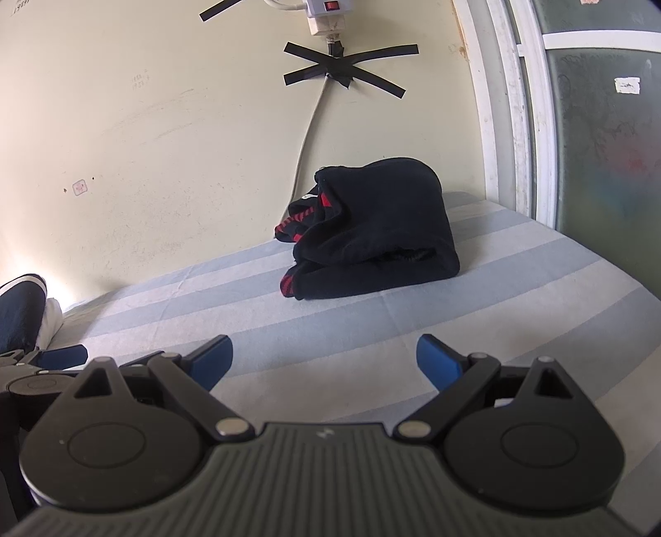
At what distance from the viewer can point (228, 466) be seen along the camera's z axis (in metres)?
0.045

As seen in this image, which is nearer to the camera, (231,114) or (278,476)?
(278,476)

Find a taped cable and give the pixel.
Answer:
[310, 124]

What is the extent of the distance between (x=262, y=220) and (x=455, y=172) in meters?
0.336

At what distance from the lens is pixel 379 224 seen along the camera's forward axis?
0.956 ft

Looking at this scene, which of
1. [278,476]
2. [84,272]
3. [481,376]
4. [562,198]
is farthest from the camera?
[84,272]

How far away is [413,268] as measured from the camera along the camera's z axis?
276 millimetres

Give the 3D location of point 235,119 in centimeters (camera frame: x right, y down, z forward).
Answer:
(-13.6, -22.7, 41.6)

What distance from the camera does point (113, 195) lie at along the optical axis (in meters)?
0.436

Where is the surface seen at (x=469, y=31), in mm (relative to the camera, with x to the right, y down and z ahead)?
(218, -359, 322)

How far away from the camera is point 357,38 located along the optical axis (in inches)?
14.03

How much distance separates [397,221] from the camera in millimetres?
289

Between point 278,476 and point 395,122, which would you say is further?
point 395,122

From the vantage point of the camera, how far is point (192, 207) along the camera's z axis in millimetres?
473

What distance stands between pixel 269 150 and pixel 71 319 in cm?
52.4

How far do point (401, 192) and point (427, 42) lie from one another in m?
0.269

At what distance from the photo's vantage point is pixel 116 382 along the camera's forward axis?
0.215 ft

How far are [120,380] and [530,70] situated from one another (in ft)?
1.629
